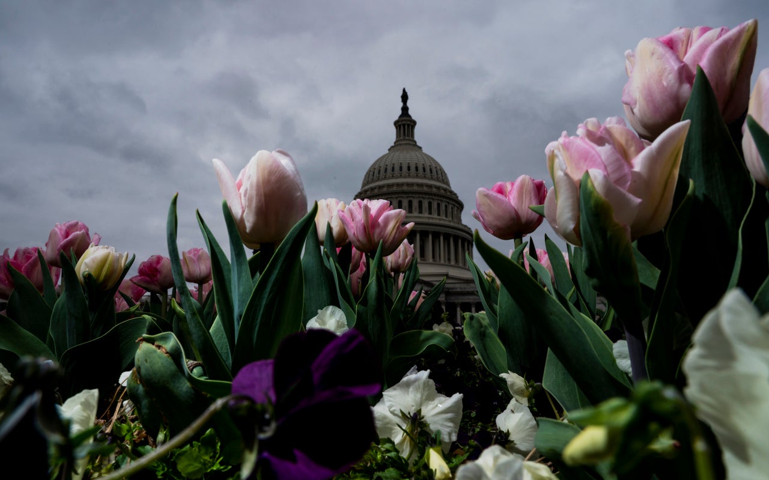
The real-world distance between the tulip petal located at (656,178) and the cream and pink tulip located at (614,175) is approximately 1.0in.
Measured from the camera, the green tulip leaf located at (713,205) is 16.7in away.
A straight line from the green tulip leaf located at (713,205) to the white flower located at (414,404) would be 10.0in long.
